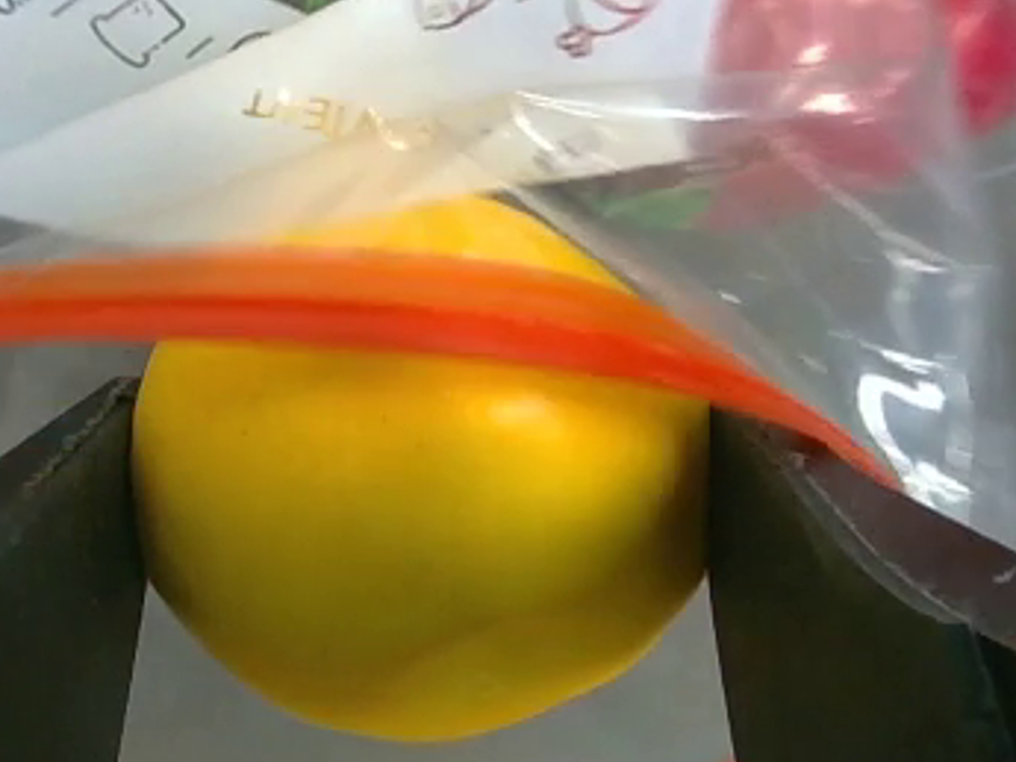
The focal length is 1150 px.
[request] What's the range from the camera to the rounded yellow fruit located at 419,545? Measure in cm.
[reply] 11.0
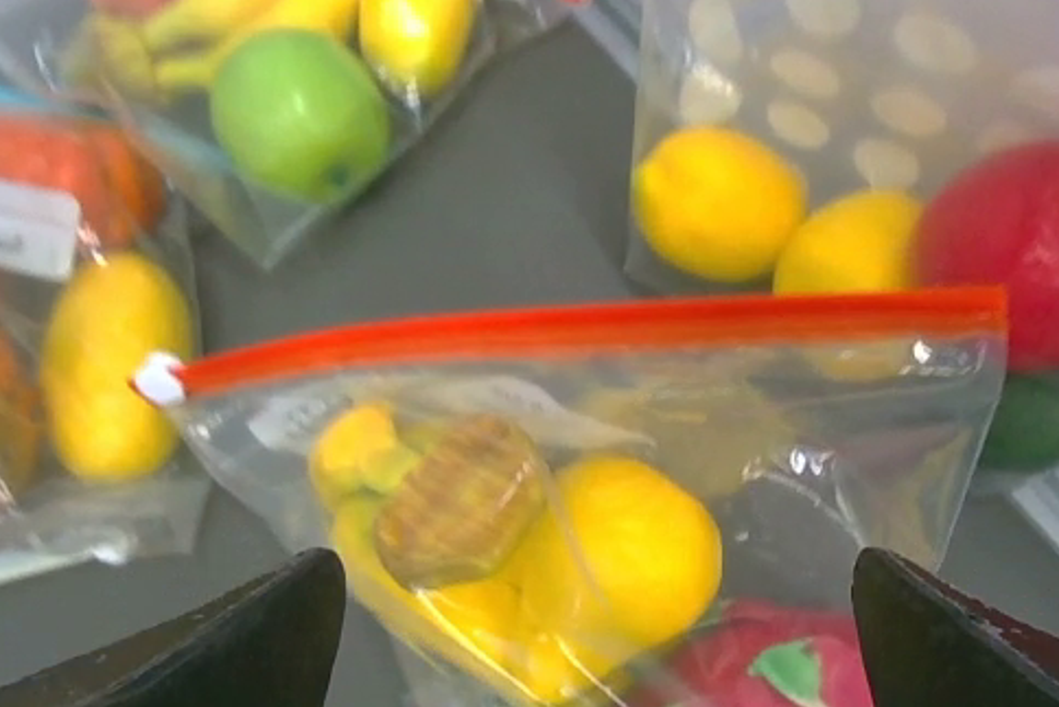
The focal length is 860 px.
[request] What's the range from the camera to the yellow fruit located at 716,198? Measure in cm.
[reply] 36.5
